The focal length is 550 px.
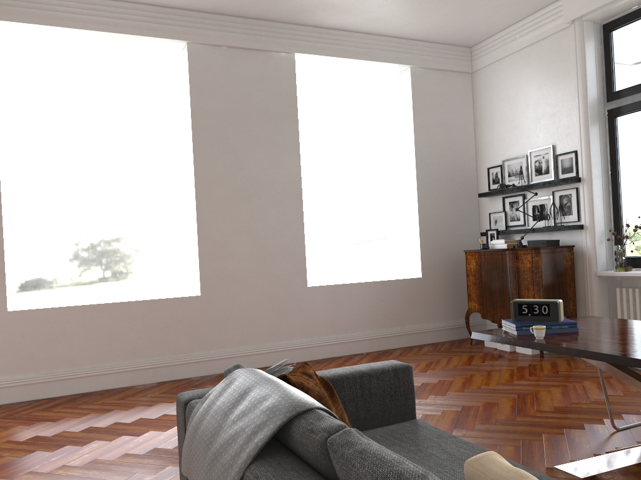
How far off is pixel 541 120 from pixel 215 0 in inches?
157

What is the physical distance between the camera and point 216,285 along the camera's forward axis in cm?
615

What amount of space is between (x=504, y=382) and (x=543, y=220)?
2.43 m

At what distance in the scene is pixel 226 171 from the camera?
20.4 feet

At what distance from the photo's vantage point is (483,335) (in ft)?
10.6

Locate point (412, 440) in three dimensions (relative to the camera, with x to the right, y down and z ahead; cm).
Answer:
(42, 86, 254)

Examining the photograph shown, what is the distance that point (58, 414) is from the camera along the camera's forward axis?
481 cm

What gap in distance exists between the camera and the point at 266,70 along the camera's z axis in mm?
6453

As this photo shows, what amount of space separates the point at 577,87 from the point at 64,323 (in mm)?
5972

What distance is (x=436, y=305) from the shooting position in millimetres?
7377

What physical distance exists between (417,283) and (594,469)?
14.5 ft

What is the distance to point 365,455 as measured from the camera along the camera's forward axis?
4.51 ft

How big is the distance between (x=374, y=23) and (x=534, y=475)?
5808mm

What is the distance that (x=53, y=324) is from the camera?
17.9 feet

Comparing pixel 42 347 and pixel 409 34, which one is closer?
pixel 42 347

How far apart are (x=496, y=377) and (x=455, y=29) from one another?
4.37 m

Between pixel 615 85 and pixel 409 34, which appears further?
pixel 409 34

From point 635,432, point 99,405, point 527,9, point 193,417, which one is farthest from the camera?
point 527,9

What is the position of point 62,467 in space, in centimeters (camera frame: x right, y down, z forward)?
(-164, 137, 353)

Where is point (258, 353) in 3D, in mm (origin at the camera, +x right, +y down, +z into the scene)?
(-708, 1154, 6309)

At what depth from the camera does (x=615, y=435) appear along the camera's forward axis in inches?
140

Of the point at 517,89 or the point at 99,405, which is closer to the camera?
the point at 99,405

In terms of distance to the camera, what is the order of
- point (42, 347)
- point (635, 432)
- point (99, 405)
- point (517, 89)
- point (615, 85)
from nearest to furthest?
point (635, 432), point (99, 405), point (42, 347), point (615, 85), point (517, 89)
